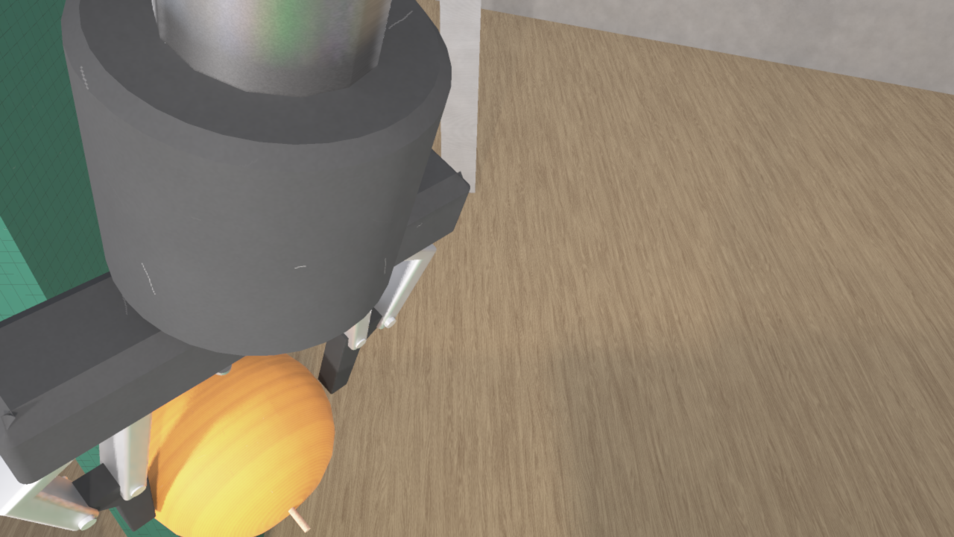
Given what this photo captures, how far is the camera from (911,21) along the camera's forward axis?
271.8 centimetres

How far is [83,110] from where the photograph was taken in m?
0.118

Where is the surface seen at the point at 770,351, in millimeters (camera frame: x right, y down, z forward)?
(755, 214, 1837)

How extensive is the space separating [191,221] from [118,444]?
0.101 metres

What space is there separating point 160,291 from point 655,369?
173.8 cm

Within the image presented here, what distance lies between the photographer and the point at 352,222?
0.428 feet

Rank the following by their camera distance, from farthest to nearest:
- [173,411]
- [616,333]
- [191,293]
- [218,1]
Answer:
[616,333] → [173,411] → [191,293] → [218,1]

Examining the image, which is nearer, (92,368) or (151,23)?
(151,23)

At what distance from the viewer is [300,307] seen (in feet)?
0.478

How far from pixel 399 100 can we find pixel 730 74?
120.75 inches

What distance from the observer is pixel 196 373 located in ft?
0.565

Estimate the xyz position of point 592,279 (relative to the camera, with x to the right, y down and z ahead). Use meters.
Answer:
(0.327, 0.030, 2.014)

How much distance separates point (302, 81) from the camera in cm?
11.6

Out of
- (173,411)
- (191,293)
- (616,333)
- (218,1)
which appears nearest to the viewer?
(218,1)

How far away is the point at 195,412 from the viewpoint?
0.804ft

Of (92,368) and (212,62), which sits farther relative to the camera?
(92,368)

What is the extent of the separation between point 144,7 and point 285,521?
1500 millimetres

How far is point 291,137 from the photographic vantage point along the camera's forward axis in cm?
11.3

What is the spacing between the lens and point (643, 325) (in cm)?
189.1

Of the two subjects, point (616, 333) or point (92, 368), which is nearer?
point (92, 368)

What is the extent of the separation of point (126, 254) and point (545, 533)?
57.05 inches

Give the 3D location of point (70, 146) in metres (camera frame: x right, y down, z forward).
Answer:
(-0.401, -0.120, 0.705)

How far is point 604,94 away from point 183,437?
2.688 metres
